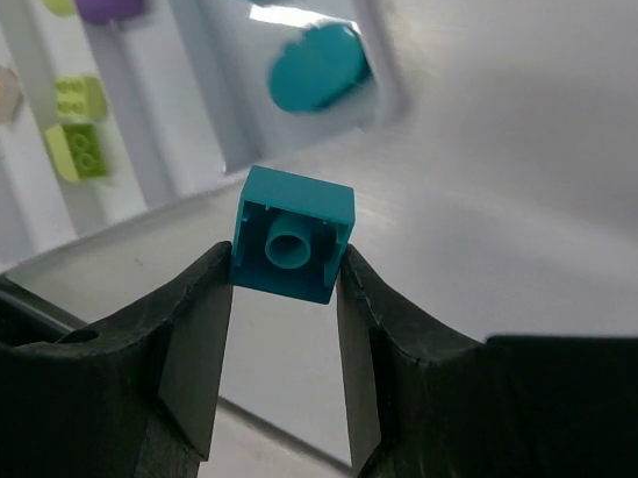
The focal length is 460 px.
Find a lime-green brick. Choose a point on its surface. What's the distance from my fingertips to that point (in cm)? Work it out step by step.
Where the fingertips would meet: at (284, 253), depth ≈ 14.9 cm
Lime-green brick: at (73, 141), depth ≈ 36.2 cm
Forward = object depth - fingertip depth = 36.2 - 14.9 = 21.3 cm
Right of the fingertips ≈ -17.6 cm
Down from the fingertips ≈ -6.3 cm
Total distance = √(forward² + right² + down²) = √(21.3² + (-17.6)² + (-6.3)²) = 28.3 cm
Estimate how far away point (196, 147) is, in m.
0.344
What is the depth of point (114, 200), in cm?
38.4
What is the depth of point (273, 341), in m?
0.349
